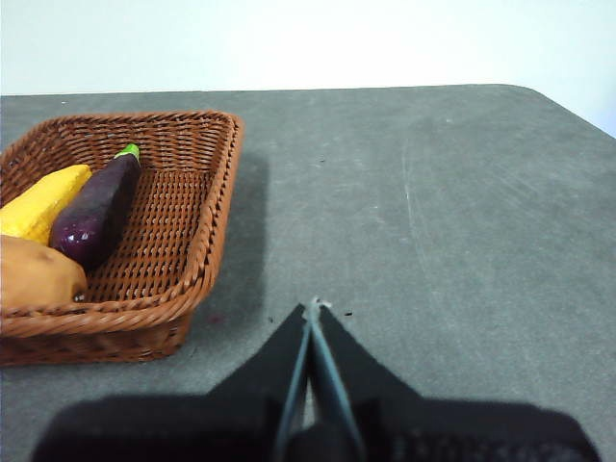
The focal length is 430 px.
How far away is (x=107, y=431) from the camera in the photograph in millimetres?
51

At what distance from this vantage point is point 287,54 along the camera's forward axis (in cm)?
66.9

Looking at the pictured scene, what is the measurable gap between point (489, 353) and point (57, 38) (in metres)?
0.701

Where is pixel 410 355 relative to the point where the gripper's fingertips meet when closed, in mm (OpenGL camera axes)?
(58, -51, -133)

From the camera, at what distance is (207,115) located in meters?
0.425

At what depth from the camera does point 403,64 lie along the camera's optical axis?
68.9 cm

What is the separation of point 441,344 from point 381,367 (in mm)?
200

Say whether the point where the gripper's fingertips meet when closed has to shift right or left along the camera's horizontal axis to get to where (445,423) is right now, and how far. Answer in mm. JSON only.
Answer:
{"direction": "right", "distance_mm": 16}

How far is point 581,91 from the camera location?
73.4 cm

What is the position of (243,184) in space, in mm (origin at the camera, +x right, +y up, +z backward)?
(-74, 46, -443)

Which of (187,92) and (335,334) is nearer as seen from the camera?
(335,334)

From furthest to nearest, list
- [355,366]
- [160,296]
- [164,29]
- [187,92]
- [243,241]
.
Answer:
1. [187,92]
2. [164,29]
3. [243,241]
4. [160,296]
5. [355,366]

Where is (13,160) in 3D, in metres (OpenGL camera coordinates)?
(-0.248, 0.057, -0.357)

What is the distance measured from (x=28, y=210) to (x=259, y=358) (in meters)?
0.275

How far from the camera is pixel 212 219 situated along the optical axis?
0.276 m

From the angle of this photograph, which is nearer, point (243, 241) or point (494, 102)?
point (243, 241)

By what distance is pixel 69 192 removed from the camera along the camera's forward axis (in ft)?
1.085

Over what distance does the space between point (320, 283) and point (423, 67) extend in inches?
19.97

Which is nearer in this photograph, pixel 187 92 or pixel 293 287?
pixel 293 287

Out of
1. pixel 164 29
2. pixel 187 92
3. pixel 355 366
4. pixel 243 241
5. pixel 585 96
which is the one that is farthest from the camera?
pixel 585 96

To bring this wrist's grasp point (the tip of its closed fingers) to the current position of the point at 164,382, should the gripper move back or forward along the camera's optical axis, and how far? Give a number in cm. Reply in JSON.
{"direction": "forward", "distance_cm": 11.7}

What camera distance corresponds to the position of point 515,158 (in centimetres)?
49.6

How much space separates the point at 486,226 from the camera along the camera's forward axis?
382 millimetres

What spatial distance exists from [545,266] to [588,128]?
34.1 centimetres

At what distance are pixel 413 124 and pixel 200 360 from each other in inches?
17.29

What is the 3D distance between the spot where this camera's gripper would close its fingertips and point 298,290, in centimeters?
18.1

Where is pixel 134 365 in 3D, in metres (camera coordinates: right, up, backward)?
(-0.108, -0.081, -0.260)
